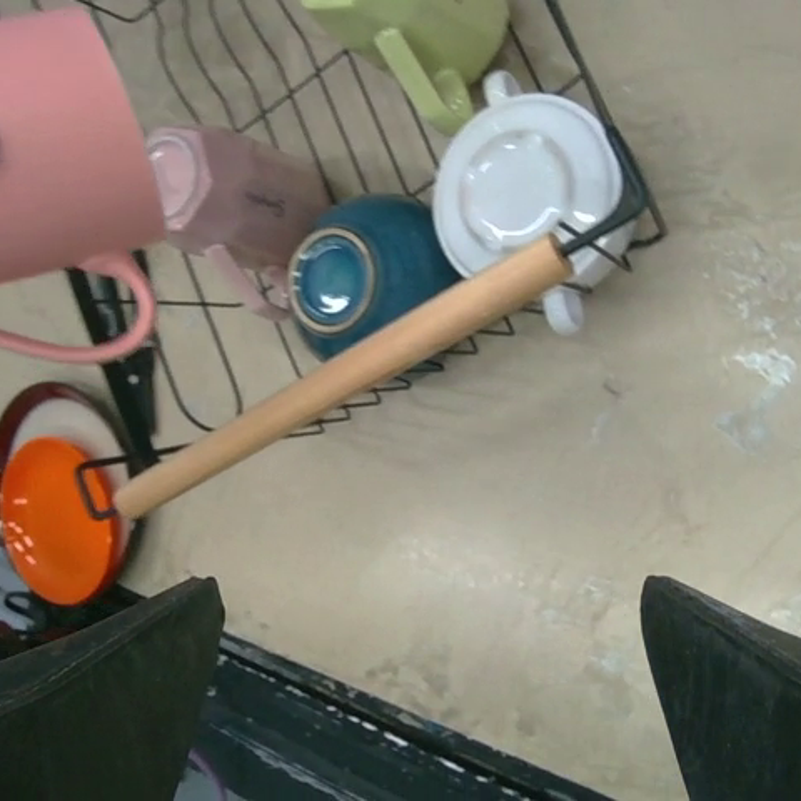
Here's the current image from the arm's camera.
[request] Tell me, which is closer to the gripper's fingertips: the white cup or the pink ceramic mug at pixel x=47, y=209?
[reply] pink ceramic mug
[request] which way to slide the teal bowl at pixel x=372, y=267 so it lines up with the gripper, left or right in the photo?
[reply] right
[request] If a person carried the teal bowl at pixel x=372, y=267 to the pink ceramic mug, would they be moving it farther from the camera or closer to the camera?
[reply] closer
